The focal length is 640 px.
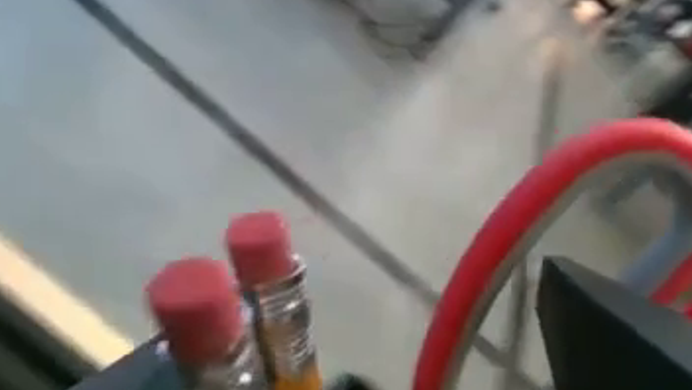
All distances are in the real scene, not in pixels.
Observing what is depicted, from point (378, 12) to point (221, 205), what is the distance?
1.590 metres

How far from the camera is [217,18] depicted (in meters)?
2.006

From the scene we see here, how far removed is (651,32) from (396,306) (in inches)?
100.97

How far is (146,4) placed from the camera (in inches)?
71.62

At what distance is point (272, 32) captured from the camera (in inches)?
85.30

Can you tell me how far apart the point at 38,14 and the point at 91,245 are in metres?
0.651

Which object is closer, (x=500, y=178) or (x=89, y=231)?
(x=89, y=231)

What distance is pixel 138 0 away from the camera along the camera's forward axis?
180.5cm

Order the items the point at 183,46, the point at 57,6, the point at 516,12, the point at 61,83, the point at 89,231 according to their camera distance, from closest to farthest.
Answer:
the point at 89,231
the point at 61,83
the point at 57,6
the point at 183,46
the point at 516,12

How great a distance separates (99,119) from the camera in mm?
1442

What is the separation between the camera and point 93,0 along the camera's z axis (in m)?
1.686

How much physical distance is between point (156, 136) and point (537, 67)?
282.1cm

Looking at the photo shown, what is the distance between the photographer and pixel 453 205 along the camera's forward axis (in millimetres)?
2229

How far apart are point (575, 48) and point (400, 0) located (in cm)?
141.7

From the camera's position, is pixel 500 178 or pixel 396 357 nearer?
pixel 396 357

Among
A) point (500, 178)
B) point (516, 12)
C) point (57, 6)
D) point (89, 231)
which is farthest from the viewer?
point (516, 12)

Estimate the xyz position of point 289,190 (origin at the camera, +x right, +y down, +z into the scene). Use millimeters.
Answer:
(-148, -14, 1719)

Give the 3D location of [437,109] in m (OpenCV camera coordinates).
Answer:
(0.383, -0.357, 2.632)

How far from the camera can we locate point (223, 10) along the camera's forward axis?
2.055 meters

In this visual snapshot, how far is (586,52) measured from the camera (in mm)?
3790

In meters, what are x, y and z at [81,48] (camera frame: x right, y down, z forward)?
(-0.639, -0.356, 1.547)

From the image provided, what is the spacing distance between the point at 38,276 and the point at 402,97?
7.729 ft

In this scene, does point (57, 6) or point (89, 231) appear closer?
point (89, 231)
